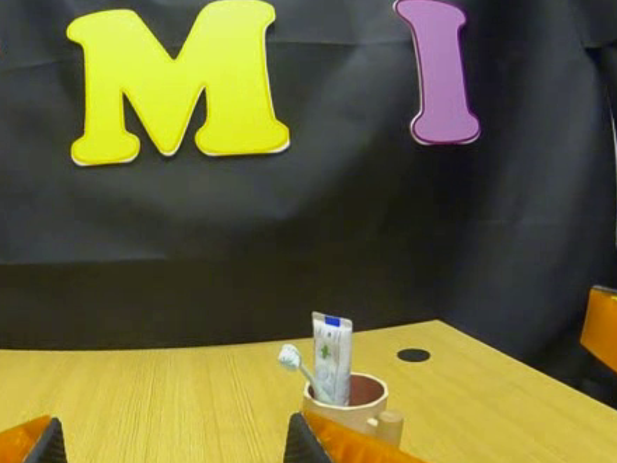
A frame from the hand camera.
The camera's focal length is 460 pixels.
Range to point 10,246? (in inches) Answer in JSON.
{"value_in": 19.4}
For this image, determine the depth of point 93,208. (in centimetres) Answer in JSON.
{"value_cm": 52.2}
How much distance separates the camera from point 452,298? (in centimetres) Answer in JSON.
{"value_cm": 70.4}
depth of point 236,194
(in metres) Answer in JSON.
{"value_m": 0.576}
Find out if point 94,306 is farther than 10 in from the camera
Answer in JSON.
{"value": true}
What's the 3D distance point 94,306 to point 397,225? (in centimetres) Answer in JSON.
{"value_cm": 45.1}
